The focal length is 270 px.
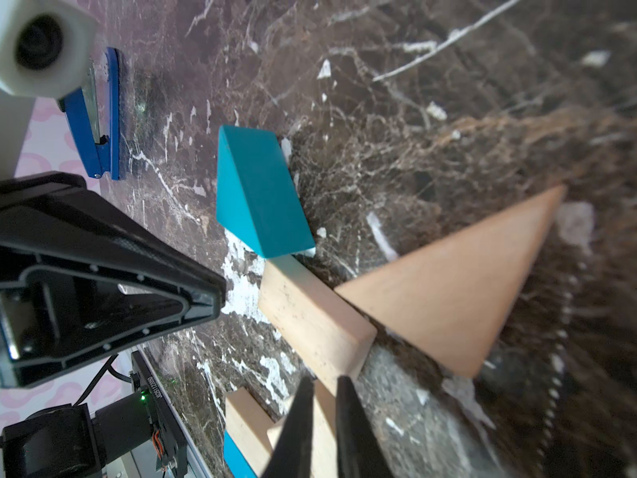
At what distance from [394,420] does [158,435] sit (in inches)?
15.73

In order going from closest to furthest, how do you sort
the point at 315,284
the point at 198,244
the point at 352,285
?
the point at 352,285, the point at 315,284, the point at 198,244

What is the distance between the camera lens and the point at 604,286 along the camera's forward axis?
61 millimetres

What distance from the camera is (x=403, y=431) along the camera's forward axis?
0.106 metres

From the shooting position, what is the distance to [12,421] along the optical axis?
0.538m

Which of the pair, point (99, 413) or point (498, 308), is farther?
point (99, 413)

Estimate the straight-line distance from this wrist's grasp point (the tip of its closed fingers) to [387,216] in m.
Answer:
0.063

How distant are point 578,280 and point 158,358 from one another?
1.436ft

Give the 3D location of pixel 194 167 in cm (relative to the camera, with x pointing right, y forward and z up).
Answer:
(-9.4, 20.6, 5.1)

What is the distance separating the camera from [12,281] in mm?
91

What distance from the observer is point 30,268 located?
0.093m

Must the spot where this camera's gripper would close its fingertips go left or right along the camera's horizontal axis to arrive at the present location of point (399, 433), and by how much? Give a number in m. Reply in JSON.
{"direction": "right", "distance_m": 0.030}

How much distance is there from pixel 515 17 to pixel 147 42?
28.7 centimetres

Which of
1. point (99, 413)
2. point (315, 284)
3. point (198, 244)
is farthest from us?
point (99, 413)

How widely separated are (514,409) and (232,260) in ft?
0.530

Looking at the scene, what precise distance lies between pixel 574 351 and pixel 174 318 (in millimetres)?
142

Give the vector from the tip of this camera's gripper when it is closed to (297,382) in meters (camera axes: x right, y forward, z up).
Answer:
(-0.014, 0.056, -0.024)

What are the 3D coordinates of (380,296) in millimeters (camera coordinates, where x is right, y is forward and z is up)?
(16, 69, -14)

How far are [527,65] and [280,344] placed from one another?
0.502 feet

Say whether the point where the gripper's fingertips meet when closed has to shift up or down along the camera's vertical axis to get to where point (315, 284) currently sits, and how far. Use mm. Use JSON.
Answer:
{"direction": "up", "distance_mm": 32}

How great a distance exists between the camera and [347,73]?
0.102 m

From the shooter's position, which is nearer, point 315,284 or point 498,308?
point 498,308

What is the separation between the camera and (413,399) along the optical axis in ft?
0.331

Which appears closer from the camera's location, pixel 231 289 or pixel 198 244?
pixel 231 289

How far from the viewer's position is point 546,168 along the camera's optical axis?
6.6 centimetres

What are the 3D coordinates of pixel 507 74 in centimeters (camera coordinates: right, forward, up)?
(4.9, 6.8, 4.0)

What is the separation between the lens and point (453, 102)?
0.078 meters
